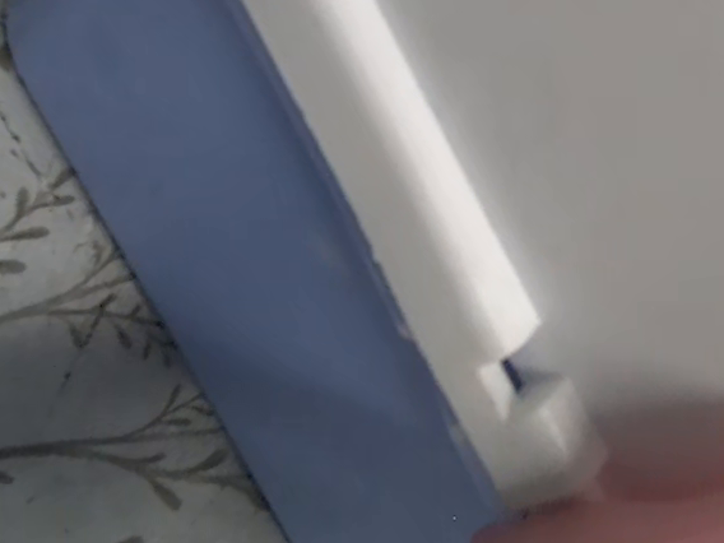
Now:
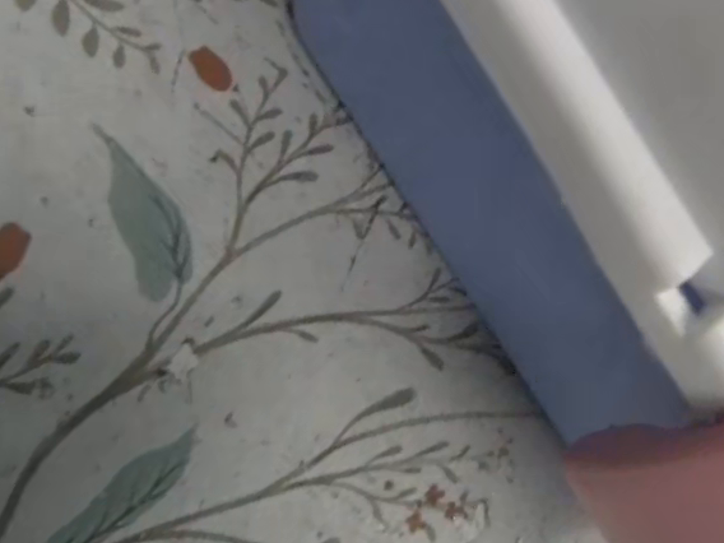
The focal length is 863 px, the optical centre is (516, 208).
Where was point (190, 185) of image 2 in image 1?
out of view
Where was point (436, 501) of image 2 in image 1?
out of view
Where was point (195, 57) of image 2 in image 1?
out of view
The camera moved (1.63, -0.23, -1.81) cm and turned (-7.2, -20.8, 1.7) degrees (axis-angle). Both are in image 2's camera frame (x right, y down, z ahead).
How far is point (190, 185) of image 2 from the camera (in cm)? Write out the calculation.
In image 1: out of view, so can't triangulate
Estimated depth ≈ 16.7 cm
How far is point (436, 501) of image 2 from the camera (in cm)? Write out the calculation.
In image 1: out of view, so can't triangulate
Estimated depth ≈ 17.7 cm
